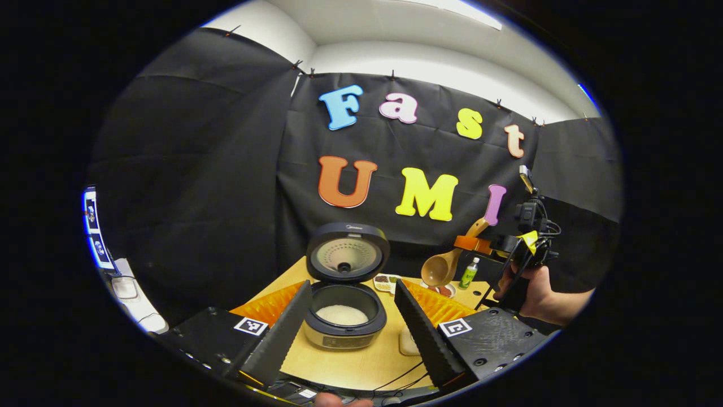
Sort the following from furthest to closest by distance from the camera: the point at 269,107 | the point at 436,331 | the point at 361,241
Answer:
the point at 269,107
the point at 361,241
the point at 436,331

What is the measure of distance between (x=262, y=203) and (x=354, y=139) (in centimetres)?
63.4

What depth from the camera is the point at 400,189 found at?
0.942 m

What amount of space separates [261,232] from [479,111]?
1565 mm

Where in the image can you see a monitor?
[93,226]

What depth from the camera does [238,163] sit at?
26.68 inches

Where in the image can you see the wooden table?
(367, 362)

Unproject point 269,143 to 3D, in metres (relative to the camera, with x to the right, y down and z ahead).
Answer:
(-0.477, -0.373, 0.816)

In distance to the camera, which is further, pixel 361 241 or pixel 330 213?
pixel 330 213

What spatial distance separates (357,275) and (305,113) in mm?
999

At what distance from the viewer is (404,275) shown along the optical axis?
3.136ft

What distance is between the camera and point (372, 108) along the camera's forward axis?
35.52 inches

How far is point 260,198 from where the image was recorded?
0.842 m

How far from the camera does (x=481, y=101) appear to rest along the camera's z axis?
0.796 metres

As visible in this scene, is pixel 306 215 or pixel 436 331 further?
pixel 306 215

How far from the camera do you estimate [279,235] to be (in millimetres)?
986

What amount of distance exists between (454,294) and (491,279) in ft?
1.454

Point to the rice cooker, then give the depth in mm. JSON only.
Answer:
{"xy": [344, 330], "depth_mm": 311}

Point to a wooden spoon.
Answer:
[439, 270]

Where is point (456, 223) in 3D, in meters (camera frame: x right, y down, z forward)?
(0.546, 0.116, 0.910)

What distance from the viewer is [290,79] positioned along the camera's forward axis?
2.533ft
